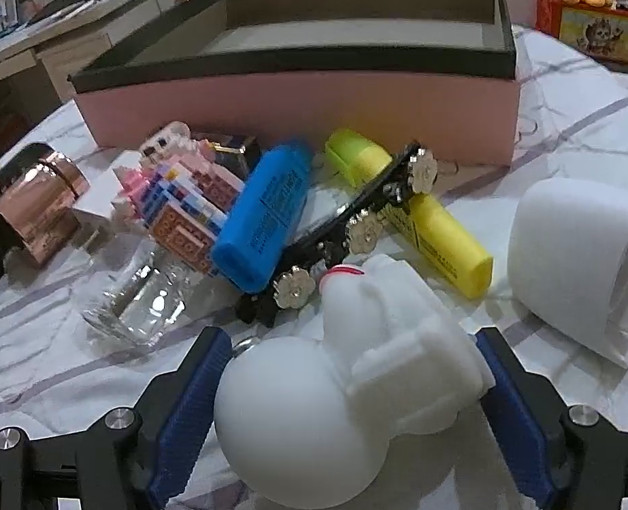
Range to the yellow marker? 14.6 cm.
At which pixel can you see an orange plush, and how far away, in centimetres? Not in the image.
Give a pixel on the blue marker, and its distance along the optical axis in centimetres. (265, 214), 14.7 cm
